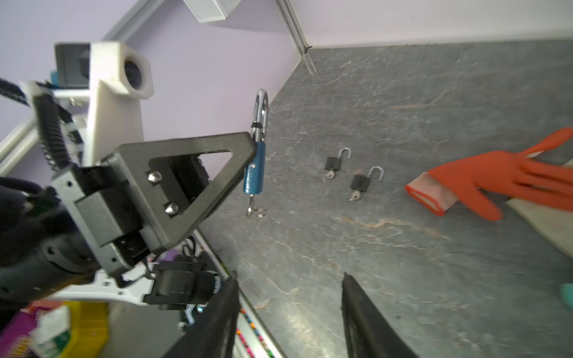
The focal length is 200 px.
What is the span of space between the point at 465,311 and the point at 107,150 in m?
0.426

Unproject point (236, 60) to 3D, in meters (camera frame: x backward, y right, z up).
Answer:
(-0.648, -0.173, 0.338)

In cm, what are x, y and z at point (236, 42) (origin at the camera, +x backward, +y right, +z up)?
(-63.3, -16.9, 38.4)

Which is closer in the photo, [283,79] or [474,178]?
[474,178]

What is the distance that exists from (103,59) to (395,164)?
434 millimetres

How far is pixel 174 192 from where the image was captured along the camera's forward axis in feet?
0.434

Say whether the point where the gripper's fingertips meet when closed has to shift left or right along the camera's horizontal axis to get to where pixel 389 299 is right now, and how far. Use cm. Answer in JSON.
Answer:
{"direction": "right", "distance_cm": 15.6}

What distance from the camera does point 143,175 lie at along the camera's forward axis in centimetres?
12.1

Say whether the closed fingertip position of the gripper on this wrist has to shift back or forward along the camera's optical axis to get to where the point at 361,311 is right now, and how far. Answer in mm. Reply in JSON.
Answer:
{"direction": "back", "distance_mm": 25}

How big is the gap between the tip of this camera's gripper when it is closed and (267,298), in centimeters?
36.6

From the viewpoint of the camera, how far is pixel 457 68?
0.430 metres

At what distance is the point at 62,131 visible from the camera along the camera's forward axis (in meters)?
0.136

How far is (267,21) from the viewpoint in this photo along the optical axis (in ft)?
2.237

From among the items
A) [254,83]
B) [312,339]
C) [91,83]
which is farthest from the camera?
[254,83]

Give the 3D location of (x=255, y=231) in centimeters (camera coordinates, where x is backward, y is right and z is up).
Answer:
(-49.8, -8.5, -13.6)

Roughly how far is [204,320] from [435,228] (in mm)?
367

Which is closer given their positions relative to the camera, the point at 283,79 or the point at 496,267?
the point at 496,267

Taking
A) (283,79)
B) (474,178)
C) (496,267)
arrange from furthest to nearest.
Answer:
(283,79), (474,178), (496,267)

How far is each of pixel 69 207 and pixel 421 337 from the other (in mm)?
396

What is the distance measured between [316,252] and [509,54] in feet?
1.716

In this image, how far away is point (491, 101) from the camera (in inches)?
14.48

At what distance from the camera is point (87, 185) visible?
11.2 cm

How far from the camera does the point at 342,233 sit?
1.283 feet

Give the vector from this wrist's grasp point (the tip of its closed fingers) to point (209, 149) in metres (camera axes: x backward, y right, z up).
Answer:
(-0.035, -0.051, 0.065)

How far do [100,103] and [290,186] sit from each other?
402mm

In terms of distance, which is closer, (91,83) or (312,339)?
(91,83)

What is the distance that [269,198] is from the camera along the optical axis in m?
0.523
